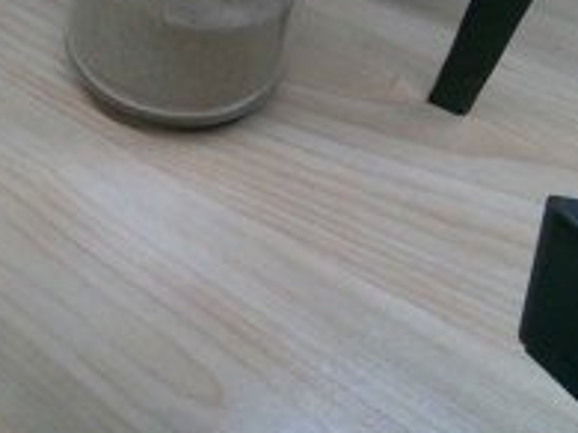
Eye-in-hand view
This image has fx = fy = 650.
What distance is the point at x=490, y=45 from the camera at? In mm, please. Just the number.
168
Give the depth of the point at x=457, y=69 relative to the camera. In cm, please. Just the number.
17.5
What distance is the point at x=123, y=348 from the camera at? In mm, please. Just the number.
113
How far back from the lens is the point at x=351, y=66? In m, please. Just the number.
0.188
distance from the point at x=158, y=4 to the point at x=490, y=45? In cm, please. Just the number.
8.5
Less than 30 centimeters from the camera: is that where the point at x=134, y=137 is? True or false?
True.
